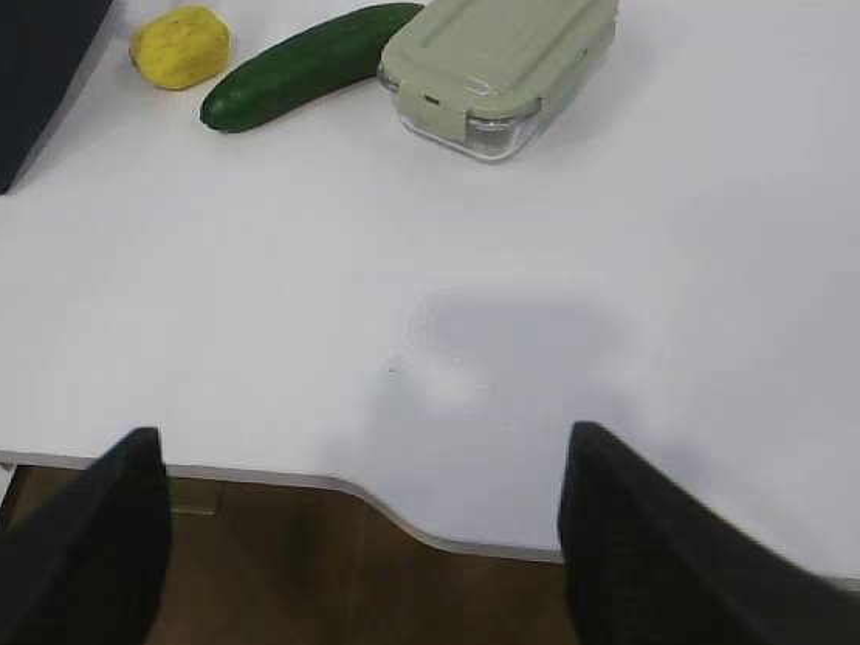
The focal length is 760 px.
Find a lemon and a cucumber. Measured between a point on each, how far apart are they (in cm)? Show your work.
Lemon: at (180, 47), depth ≈ 51.2 cm
Cucumber: at (310, 65), depth ≈ 48.9 cm
Difference in the image plane ≈ 9.1 cm
Depth difference = 51.2 − 48.9 = 2.3 cm
Total distance = √(difference in the image plane² + depth difference²) = √(9.1² + 2.3²) = 9.4 cm
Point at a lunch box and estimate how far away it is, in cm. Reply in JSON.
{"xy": [499, 59], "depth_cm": 43.3}
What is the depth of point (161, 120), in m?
0.524
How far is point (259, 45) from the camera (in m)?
0.562
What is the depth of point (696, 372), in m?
0.374
